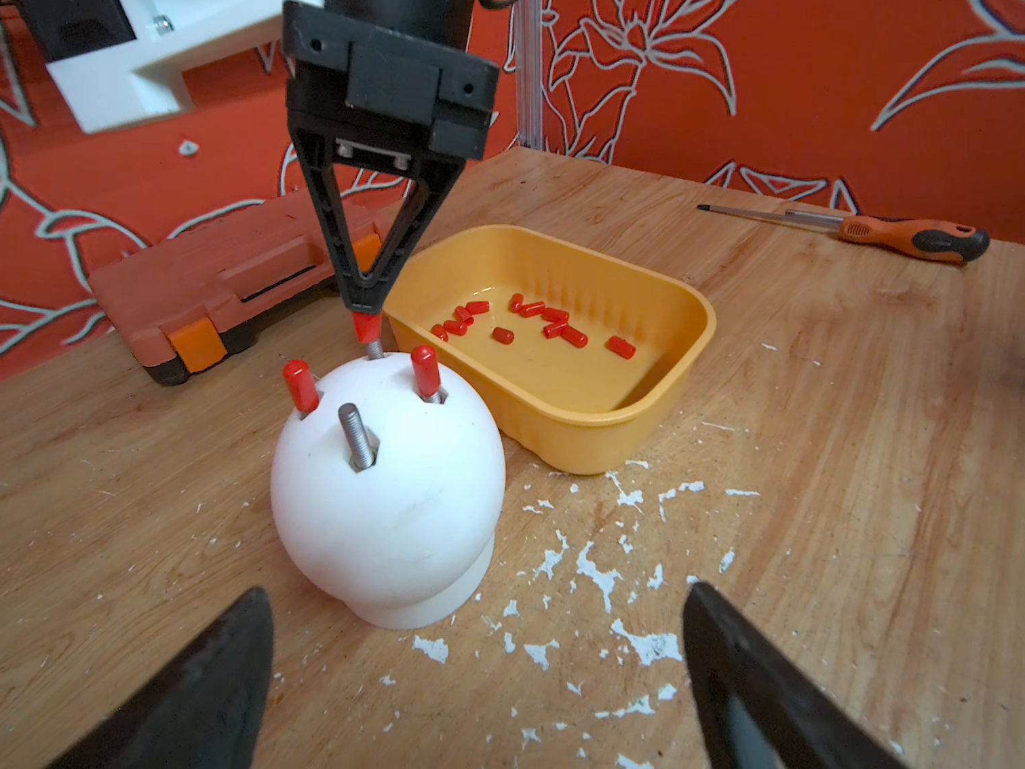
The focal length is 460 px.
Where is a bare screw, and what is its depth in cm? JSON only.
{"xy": [349, 417], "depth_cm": 17.8}
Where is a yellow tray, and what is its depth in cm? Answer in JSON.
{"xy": [507, 261], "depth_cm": 45.3}
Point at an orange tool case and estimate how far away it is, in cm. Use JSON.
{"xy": [182, 298], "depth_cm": 41.1}
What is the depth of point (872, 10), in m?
0.518
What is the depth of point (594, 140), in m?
0.825
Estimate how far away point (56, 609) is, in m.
0.265
